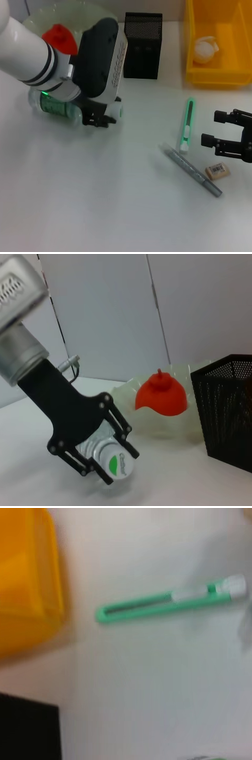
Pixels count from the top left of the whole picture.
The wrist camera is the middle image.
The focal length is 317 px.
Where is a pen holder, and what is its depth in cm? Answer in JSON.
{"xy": [231, 406], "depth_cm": 33.9}
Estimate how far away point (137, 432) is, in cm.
50.7
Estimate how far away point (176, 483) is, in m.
0.365
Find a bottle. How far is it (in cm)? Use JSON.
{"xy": [118, 464], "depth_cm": 34.3}
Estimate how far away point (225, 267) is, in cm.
47.9
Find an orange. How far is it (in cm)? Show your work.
Position in the image: (160, 398)
Endpoints: (140, 387), (186, 397)
Size in the image = sqrt((186 - 140)^2 + (397 - 387)^2) = 47 px
Real size: about 7.6 cm
Depth = focal length * real size / size in the image = 317 * 7.6 / 47 = 51.3 cm
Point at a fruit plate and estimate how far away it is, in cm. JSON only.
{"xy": [151, 424], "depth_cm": 46.1}
